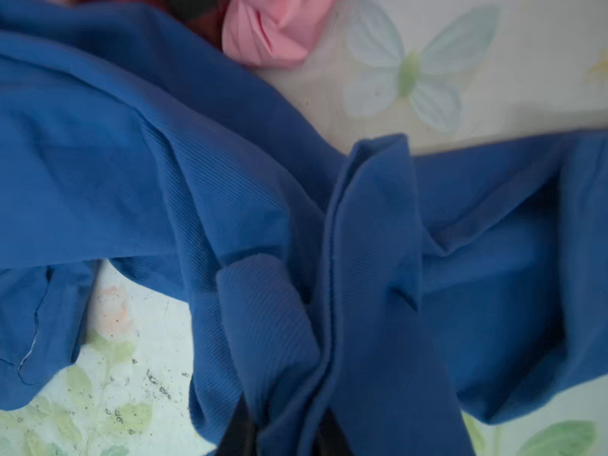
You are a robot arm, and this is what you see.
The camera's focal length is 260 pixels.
- What depth would a depth sensor at the camera report for the spot at 14,68?
- 11.6 cm
- Where along the depth axis is the spot at 167,310, counting from the camera?
- 21.7 cm
- Estimate how far from the lens the spot at 319,401 is.
- 6.7 cm
- Need depth of the spot at 448,64 from the camera.
- 20.2 cm
- From the spot at 542,259, how far is the spot at 319,401?
- 18.6 cm
